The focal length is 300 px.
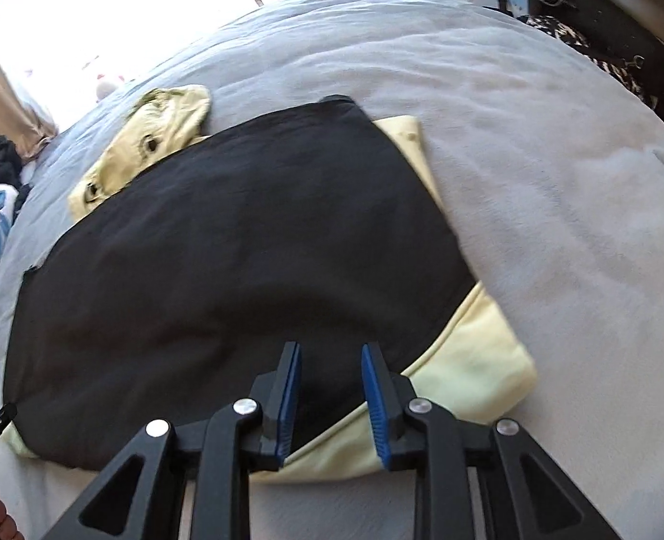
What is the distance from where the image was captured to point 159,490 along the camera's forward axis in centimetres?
4.4

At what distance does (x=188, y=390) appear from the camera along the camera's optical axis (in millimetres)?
138

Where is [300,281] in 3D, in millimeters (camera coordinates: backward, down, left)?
(-156, 6, 17)

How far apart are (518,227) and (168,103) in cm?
47.9

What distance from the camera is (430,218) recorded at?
15.4cm

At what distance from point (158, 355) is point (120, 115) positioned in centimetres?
63.5

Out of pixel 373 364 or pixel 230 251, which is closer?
pixel 373 364

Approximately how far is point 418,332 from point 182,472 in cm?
11.1

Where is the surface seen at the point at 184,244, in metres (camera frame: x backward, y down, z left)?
(-0.192, -0.018, 0.106)

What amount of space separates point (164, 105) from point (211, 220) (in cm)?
32.7

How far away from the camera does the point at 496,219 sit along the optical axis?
0.164 m

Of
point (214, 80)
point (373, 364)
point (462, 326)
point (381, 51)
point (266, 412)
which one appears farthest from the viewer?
point (214, 80)

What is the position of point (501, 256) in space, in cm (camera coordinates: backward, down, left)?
(-15.1, -0.8, -9.8)

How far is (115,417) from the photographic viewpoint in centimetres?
14.6

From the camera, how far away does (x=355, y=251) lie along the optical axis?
0.158m

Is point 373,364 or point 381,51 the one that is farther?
point 381,51

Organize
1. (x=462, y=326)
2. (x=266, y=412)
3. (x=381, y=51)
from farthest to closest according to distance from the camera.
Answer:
(x=381, y=51)
(x=462, y=326)
(x=266, y=412)

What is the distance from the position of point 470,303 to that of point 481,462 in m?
0.081

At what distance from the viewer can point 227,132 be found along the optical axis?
0.252 m

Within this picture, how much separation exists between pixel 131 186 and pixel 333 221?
0.810 ft

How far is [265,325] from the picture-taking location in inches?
5.82

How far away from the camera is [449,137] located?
0.209 m
